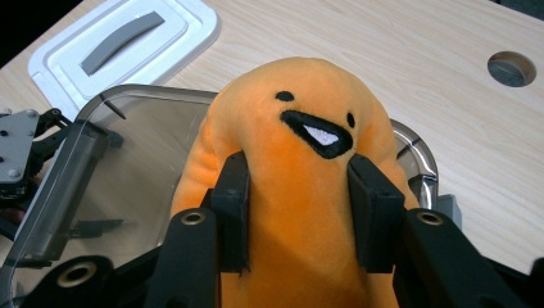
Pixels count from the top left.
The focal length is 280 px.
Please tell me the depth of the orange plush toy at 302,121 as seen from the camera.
~81 millimeters
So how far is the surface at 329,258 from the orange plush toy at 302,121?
~40 millimeters
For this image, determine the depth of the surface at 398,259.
~72 millimeters
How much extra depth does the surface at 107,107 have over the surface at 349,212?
~123 millimeters
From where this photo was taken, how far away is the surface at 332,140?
~83 millimeters
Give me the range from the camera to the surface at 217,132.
~103 millimeters
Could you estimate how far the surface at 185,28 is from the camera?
~378 millimeters
